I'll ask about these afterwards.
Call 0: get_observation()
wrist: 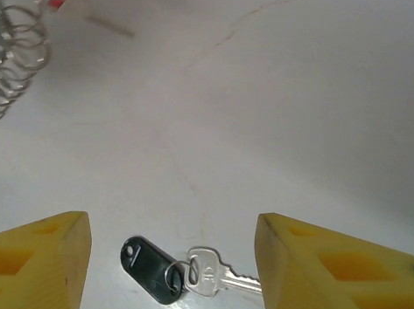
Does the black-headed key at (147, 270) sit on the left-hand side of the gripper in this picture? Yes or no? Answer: Yes
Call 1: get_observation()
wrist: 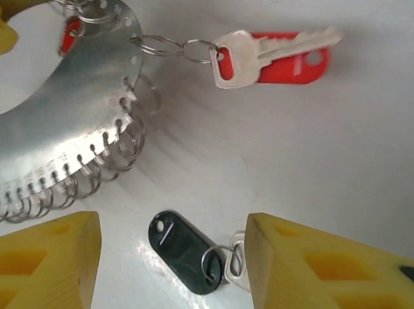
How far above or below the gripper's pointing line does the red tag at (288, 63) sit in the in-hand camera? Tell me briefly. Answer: Estimate: 2.6 cm up.
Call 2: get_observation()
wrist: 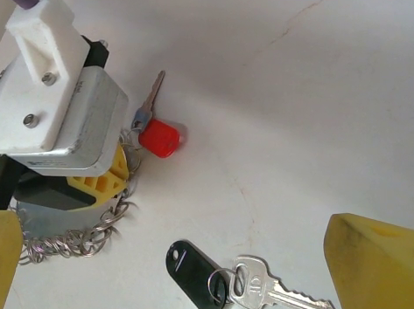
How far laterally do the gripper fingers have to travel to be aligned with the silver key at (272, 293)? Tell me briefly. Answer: 4.8 cm right or so.
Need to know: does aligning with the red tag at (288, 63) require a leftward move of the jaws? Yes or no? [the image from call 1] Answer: No
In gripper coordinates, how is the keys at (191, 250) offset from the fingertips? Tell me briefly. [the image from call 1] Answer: 1.0 cm right, 6.7 cm down and 5.0 cm forward to get there.
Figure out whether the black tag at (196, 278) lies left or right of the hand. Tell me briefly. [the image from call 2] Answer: Confirmed: right.
